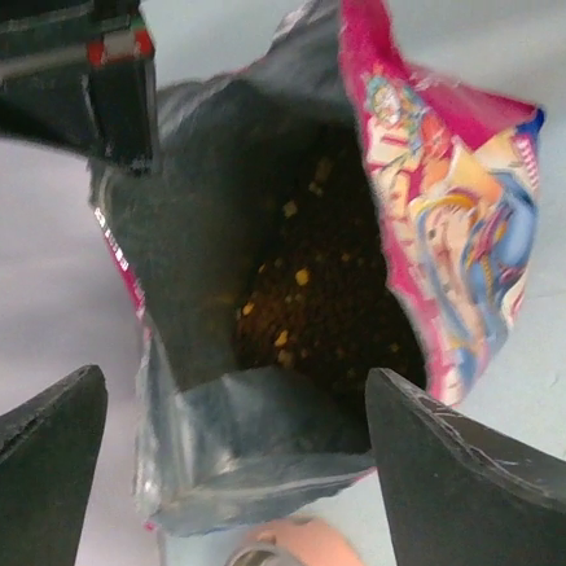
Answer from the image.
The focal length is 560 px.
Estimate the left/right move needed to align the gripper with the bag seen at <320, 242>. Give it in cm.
6.4 cm right, more or less.
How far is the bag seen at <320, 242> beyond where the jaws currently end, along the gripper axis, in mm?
221 mm along the approach axis.
